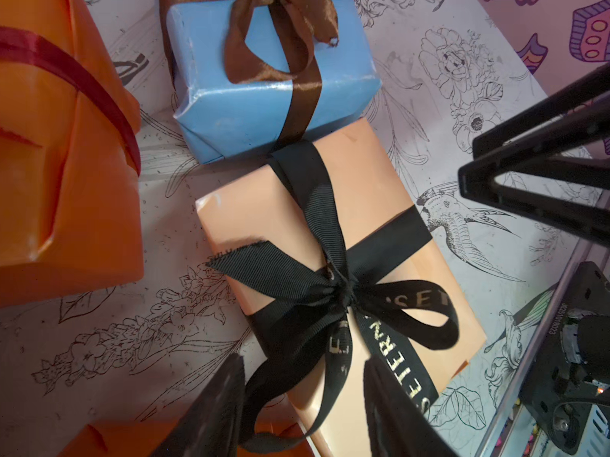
> Say the depth of pixel (50,147).
roughly 3.4 in
> Please report the distance between the lens and the black bow at (342,292).
roughly 5.4 in
> Estimate the distance from the camera to pixel (129,283).
roughly 7.0 in
> How much is the distance from pixel (131,194) to the black bow at (342,292)?
roughly 5.4 in
> Does pixel (98,77) or pixel (12,20) sit farther from the camera?
pixel (98,77)
> Depth of pixel (551,111) from the viewer?
roughly 5.0 in
> How much is the distance from pixel (129,283) to pixel (50,147)?
roughly 4.5 in
